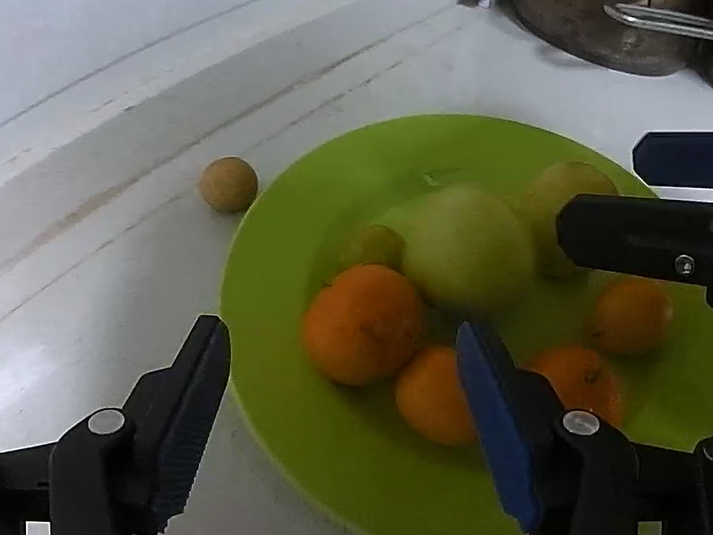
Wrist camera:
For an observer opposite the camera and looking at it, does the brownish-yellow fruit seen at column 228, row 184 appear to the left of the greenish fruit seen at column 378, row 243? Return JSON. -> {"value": "no"}
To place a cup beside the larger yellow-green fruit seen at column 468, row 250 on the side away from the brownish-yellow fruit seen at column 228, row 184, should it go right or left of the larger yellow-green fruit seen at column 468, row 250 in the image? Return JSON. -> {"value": "right"}
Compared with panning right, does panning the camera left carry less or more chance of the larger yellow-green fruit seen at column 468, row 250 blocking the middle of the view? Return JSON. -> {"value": "less"}
